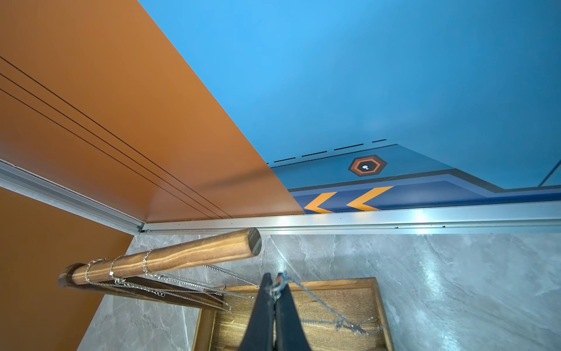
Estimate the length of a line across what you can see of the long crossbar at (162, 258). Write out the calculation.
Physical span ≈ 1.7 cm
Edges: (161, 248), (165, 271)
Span in pixels = √((165 − 161)² + (271 − 248)²) = 23 px
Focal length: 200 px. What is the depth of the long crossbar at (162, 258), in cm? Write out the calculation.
Distance from the camera = focal length × physical span / span in pixels = 200 × 1.7 / 23 = 14.8 cm
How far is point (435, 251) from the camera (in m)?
0.274
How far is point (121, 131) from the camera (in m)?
0.294
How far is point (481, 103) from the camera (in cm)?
17.8
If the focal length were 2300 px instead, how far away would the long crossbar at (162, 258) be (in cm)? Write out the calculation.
Distance from the camera = focal length × physical span / span in pixels = 2300 × 1.7 / 23 = 170.0 cm
